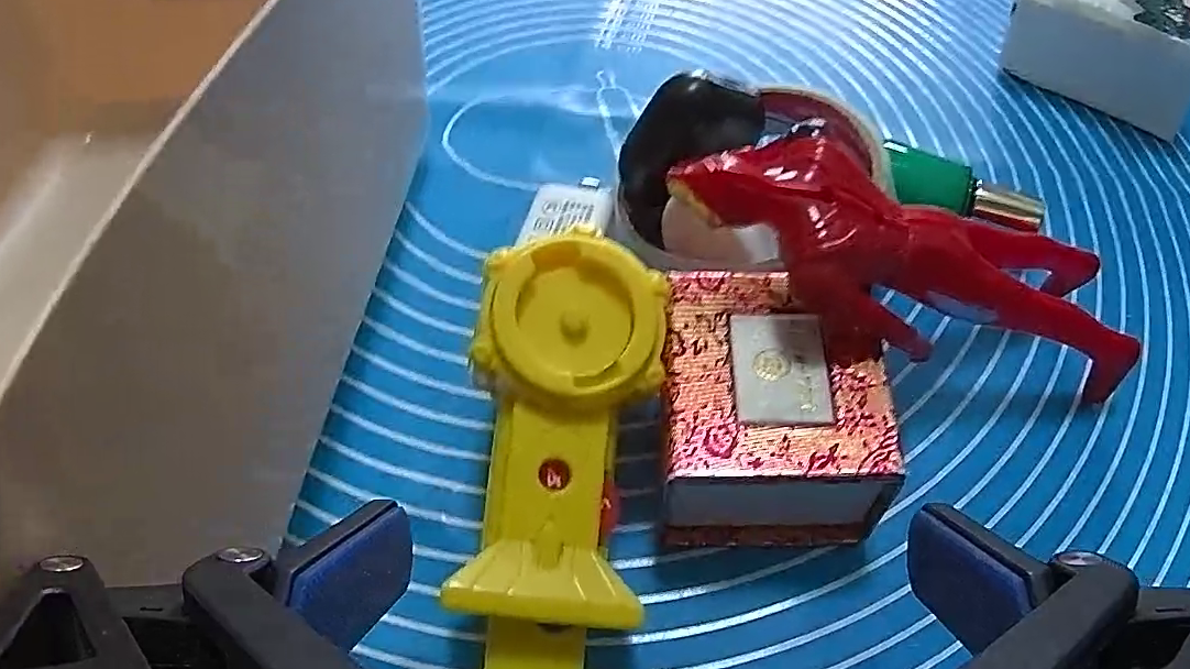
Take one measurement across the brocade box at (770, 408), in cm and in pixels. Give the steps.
Physical size ≈ 5.3 cm
Edges: (664, 408), (894, 408)
Size in pixels = 894 − 664 = 230 px
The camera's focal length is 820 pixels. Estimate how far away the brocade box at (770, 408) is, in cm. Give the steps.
Distance from the camera = focal length × physical size / size in pixels = 820 × 5.3 / 230 = 18.9 cm
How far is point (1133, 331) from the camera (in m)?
0.25
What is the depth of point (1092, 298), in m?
0.26
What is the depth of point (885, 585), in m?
0.19
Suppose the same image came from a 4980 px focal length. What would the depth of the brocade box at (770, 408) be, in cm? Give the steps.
Distance from the camera = focal length × physical size / size in pixels = 4980 × 5.3 / 230 = 114.8 cm
